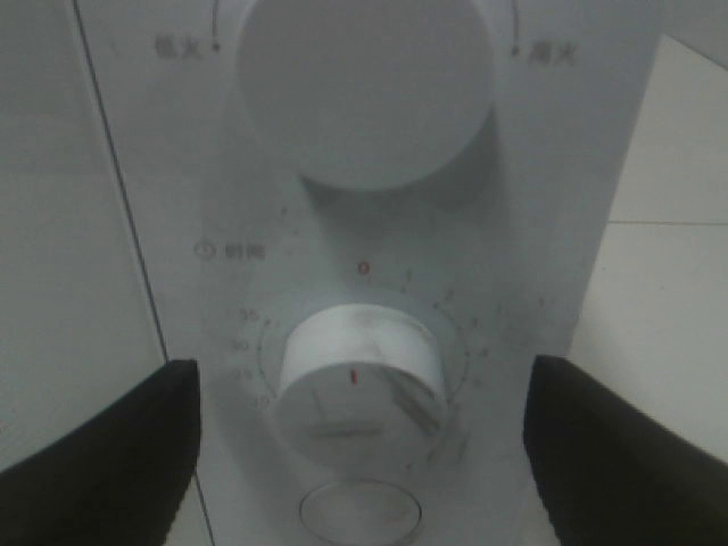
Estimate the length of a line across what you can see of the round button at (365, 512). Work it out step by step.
Physical size ≈ 3.5 cm
Endpoints: (299, 512), (420, 512)
Size in the image = 420 − 299 = 121 px
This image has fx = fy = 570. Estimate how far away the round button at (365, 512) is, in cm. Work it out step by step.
Distance from the camera = focal length × physical size ÷ size in the image = 570 × 3.5 ÷ 121 = 16.5 cm
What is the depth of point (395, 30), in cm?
7.6
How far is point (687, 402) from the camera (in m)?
0.271
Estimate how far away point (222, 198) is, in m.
0.110
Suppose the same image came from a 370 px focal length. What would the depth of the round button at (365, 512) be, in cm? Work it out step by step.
Distance from the camera = focal length × physical size ÷ size in the image = 370 × 3.5 ÷ 121 = 10.7 cm
